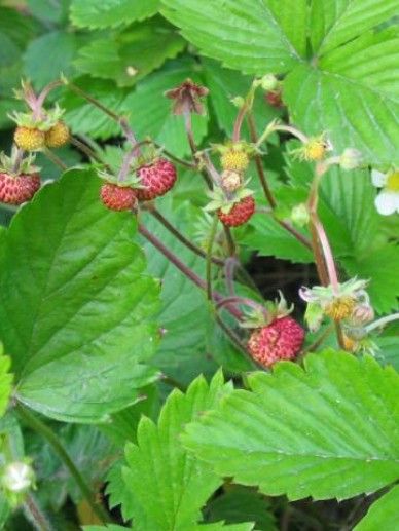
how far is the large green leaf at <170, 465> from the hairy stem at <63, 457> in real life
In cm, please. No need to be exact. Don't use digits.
three centimetres

